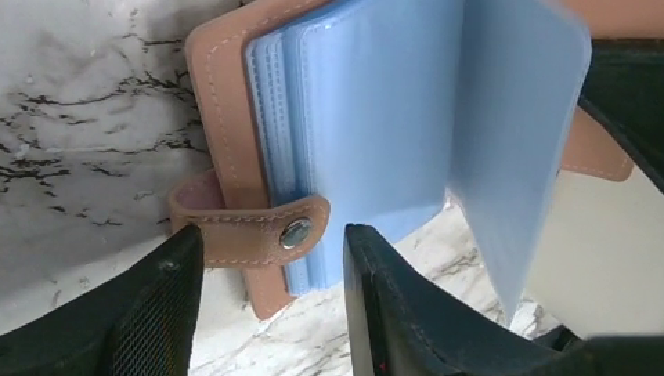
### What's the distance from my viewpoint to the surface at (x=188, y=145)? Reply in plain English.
From where the picture was taken, the surface at (x=188, y=145) is about 14.2 centimetres away.

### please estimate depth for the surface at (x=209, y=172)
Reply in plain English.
The distance between the camera and the surface at (x=209, y=172) comes out to 14.8 centimetres.

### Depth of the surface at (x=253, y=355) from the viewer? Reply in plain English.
From the viewpoint of this photo, the surface at (x=253, y=355) is 21.2 centimetres away.

